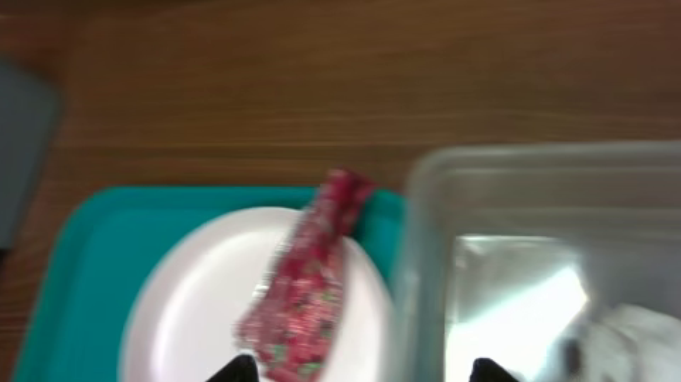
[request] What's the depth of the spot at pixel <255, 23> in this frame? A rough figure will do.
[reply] about 0.42 m
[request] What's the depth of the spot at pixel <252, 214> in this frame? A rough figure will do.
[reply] about 0.32 m
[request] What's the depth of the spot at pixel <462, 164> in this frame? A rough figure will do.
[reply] about 0.20 m
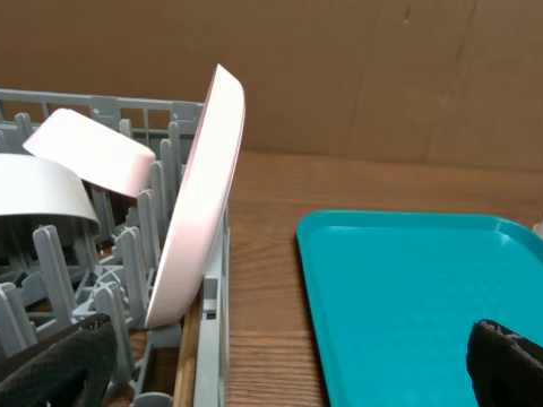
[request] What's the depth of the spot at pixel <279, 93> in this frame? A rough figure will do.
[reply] about 0.57 m
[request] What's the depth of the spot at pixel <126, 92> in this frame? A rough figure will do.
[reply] about 0.57 m
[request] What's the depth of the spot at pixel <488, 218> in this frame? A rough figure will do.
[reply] about 0.45 m
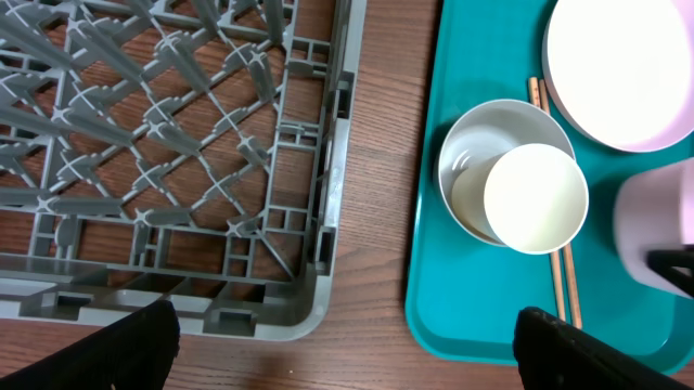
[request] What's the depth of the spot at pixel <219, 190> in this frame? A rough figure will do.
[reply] about 0.28 m
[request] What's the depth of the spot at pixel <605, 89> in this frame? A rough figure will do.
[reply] about 0.34 m
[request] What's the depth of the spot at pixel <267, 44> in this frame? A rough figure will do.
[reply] about 0.29 m
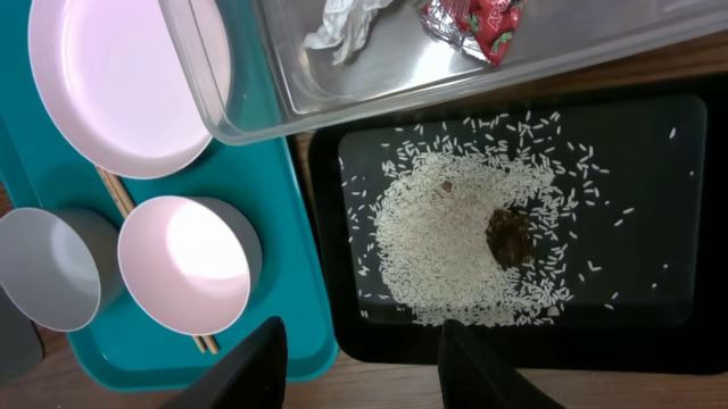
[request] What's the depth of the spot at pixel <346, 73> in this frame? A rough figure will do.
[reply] about 0.28 m
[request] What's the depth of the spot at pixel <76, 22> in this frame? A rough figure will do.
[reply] about 0.31 m
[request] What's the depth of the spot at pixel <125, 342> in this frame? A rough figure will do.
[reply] about 0.40 m
